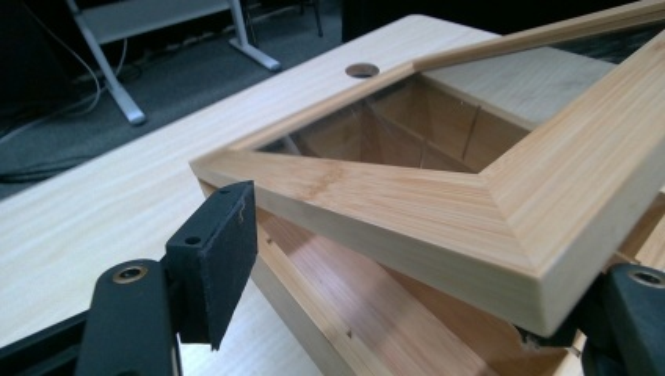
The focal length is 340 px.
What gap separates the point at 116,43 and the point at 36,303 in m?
1.99

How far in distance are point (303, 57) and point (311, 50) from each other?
0.09 metres

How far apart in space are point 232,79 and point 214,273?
192.2 cm

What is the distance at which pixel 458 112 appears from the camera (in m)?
0.30

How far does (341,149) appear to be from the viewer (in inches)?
11.68

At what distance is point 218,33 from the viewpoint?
7.483 ft

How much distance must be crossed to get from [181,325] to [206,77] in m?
2.00

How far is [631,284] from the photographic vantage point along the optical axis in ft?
0.20

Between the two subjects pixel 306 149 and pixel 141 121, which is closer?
pixel 306 149

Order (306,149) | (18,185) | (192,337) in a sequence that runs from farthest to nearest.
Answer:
(18,185)
(306,149)
(192,337)

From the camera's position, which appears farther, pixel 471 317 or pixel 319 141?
pixel 319 141

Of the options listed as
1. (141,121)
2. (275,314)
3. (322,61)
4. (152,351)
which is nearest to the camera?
(152,351)

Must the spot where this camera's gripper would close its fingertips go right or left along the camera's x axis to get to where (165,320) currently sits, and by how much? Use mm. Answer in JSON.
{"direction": "left", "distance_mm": 37}

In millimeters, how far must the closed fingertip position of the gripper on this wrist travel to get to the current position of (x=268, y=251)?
100

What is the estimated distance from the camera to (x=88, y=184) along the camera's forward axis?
350 mm

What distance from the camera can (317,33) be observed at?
2.27m

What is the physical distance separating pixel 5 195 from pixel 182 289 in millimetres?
1658

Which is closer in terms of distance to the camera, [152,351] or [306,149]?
[152,351]

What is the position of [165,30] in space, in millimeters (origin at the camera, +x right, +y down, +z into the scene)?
(-1005, -950, 2031)

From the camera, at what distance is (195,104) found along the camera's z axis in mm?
1653

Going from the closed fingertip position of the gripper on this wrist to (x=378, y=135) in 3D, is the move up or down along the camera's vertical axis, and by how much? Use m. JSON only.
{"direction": "up", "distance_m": 0.056}

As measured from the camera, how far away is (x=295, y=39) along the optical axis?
86.54 inches

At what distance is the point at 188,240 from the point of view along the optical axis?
72 mm

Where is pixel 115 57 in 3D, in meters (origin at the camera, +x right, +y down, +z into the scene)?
(-1.174, -0.710, 1.823)

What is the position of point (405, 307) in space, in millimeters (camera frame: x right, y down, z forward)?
(52, 85, 242)

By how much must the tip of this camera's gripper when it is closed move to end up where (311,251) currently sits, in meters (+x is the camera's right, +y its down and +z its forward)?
(-0.027, 0.044, 0.166)
